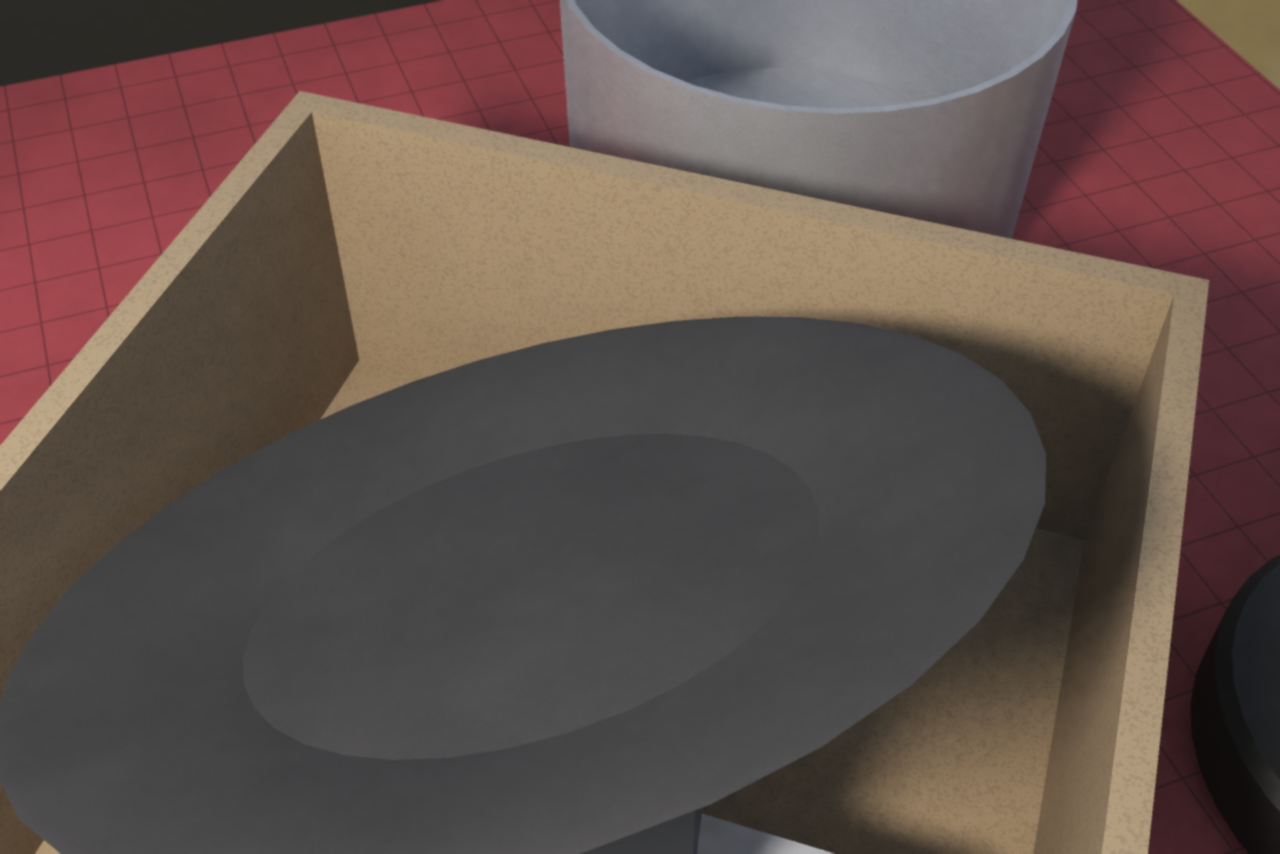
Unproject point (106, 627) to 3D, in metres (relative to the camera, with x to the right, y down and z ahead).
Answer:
(-0.133, 0.050, 0.368)

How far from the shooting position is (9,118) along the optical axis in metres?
0.691

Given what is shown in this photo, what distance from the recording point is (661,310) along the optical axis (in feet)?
1.662

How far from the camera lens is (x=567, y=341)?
46.6 cm

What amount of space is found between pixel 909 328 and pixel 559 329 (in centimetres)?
12.8

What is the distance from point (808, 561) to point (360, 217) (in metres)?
0.256

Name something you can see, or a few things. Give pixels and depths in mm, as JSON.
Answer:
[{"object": "plate", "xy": [529, 598], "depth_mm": 348}]

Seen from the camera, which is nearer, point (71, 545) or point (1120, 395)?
point (71, 545)

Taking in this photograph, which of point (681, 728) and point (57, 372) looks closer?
point (681, 728)

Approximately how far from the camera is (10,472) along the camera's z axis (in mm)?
385

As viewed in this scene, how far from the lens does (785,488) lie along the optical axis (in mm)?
367

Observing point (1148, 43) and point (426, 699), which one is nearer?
point (426, 699)

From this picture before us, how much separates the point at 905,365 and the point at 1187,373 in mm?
85

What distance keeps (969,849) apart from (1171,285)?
0.584 feet

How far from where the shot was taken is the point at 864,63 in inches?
27.68

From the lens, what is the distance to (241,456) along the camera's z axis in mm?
504

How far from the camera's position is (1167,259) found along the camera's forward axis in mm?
627

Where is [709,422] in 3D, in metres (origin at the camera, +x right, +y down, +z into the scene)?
(0.019, -0.001, 0.410)
